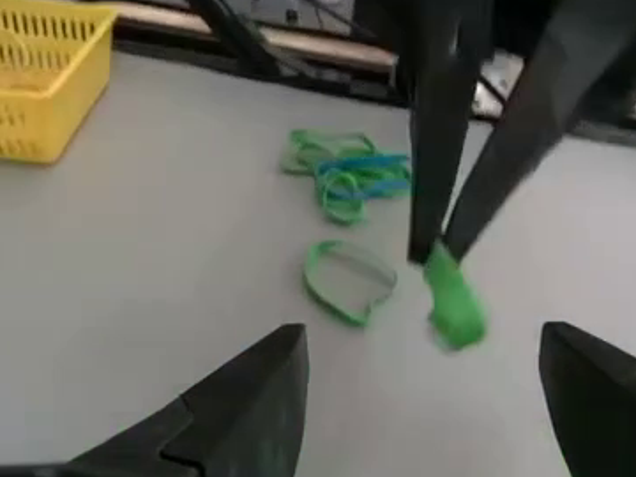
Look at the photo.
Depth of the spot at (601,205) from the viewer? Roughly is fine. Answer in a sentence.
As far as I can tell, the spot at (601,205) is 420 mm from the camera.
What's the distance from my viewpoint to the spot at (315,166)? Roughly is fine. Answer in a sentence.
Relative to the camera, the spot at (315,166) sits at a depth of 411 mm.
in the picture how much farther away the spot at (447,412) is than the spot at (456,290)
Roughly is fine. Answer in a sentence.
How much farther the spot at (447,412) is than the spot at (456,290) from the camera: 165 mm.
